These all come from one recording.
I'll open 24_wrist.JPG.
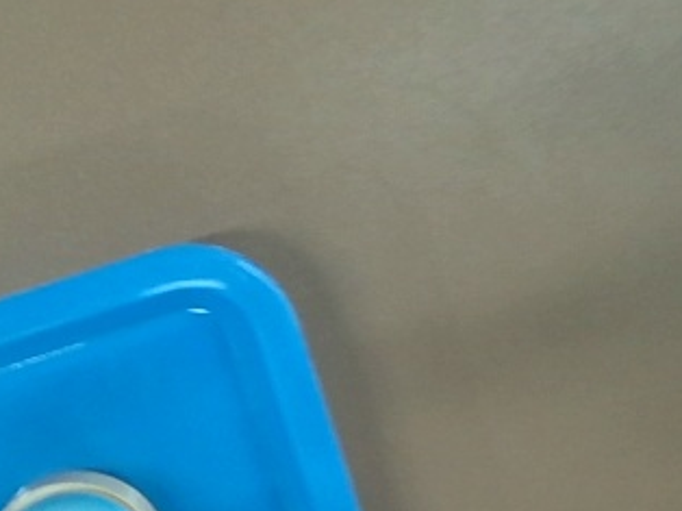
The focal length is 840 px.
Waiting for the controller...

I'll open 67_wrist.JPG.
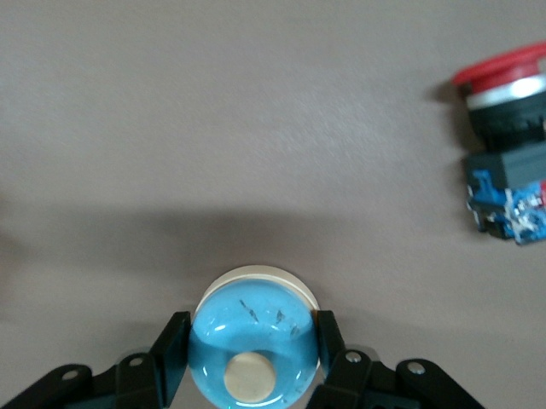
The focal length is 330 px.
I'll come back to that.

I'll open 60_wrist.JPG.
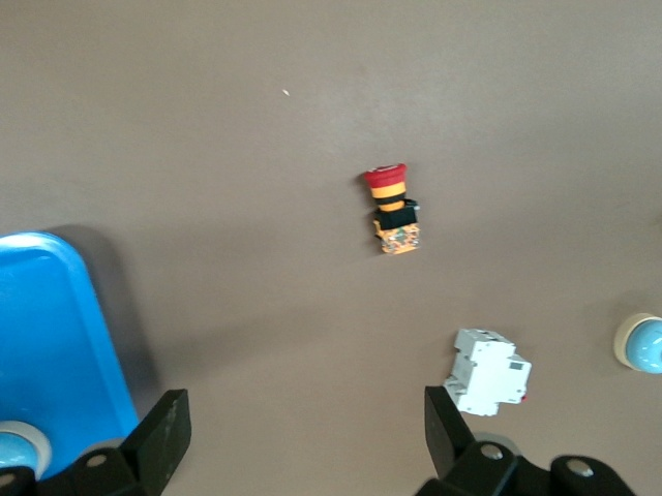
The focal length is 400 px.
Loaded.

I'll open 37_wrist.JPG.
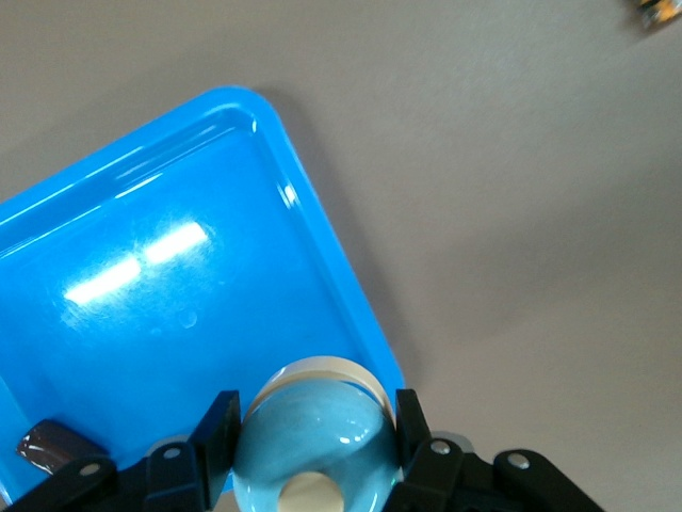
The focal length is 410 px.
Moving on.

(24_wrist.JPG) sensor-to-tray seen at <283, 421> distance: 28 centimeters
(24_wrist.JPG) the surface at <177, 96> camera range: 30 centimeters
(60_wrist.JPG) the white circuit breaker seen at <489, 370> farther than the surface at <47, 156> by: 6 centimeters
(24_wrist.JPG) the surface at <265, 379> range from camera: 29 centimeters
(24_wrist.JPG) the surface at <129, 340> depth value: 30 centimeters
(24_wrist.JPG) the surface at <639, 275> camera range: 33 centimeters
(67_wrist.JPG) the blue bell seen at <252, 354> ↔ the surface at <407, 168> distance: 11 centimeters
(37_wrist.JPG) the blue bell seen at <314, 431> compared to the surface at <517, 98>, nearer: the blue bell seen at <314, 431>
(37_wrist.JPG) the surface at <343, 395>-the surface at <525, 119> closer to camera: the surface at <343, 395>
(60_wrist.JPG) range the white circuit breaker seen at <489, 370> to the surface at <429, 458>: 13 centimeters
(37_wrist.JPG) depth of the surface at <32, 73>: 31 centimeters
